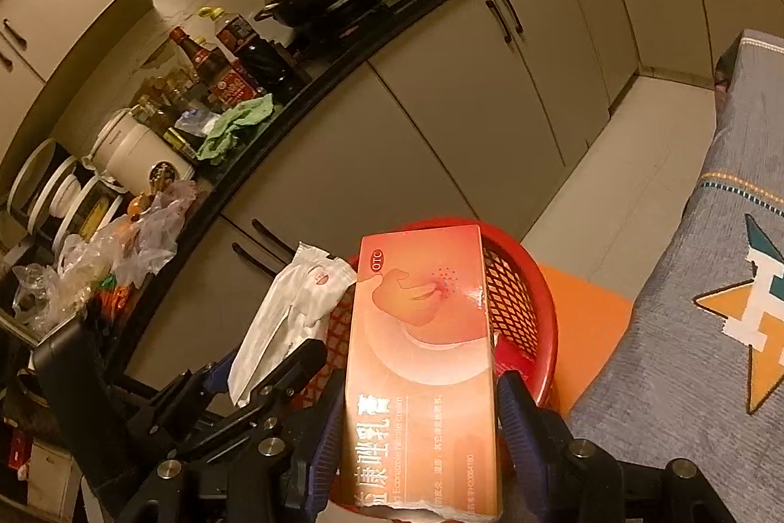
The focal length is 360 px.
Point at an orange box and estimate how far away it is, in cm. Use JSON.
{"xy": [424, 366], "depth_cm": 11.0}
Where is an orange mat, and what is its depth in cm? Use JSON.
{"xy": [588, 313], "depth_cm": 34.6}
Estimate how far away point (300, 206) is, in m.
0.640
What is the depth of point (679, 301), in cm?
14.9
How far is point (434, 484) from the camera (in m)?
0.091
